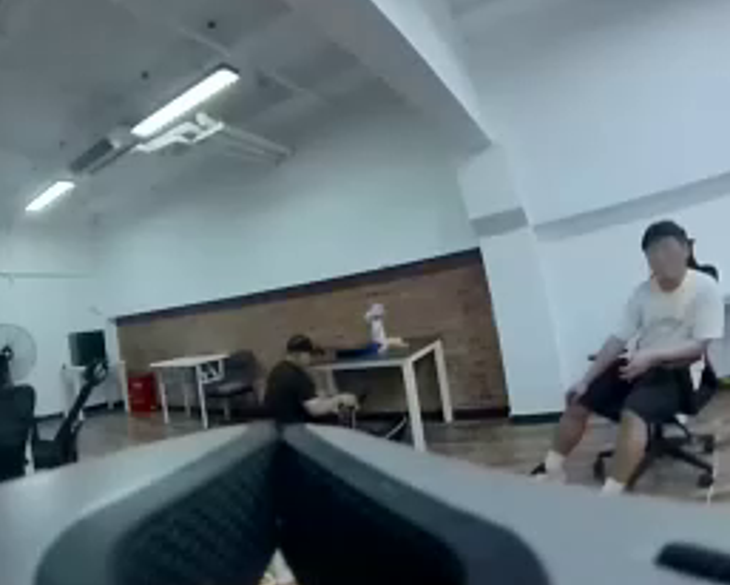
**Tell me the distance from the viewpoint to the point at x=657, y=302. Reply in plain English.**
Close to 6.4 feet.

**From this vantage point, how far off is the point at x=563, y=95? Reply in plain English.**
Roughly 9.8 feet from the viewpoint.

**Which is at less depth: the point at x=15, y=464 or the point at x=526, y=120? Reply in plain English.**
Should be the point at x=15, y=464.

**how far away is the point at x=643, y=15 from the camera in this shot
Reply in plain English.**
Roughly 8.6 feet.

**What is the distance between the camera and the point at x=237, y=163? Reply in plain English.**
14.6 feet from the camera.

